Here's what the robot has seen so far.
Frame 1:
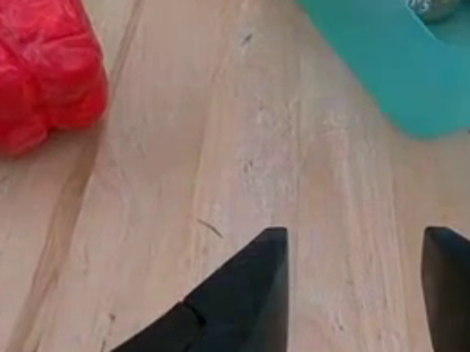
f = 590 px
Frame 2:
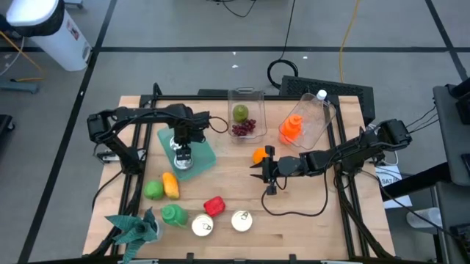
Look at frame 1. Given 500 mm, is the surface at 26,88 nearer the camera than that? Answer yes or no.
Yes

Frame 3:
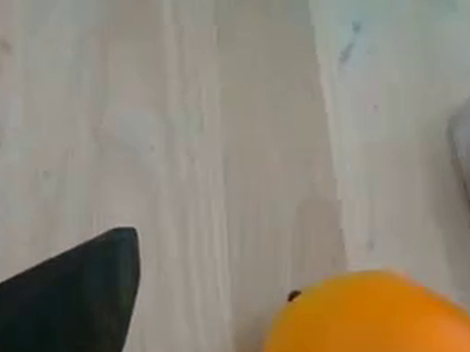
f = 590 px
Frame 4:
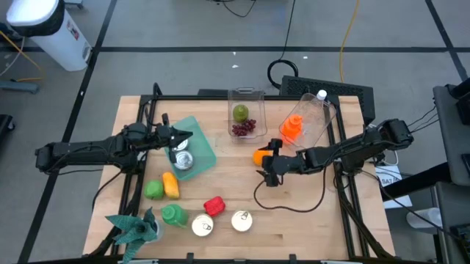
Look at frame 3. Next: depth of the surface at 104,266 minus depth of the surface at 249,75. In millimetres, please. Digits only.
-162

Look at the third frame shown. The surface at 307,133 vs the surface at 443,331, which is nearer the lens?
surface at 443,331

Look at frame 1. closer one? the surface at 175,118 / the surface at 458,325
surface at 458,325

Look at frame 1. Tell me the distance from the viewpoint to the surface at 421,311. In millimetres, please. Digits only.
243

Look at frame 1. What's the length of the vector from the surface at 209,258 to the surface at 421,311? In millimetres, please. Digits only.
92

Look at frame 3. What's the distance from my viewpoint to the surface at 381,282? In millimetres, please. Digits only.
172

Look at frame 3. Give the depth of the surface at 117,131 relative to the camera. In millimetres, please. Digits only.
229

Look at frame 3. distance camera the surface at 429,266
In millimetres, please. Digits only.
241

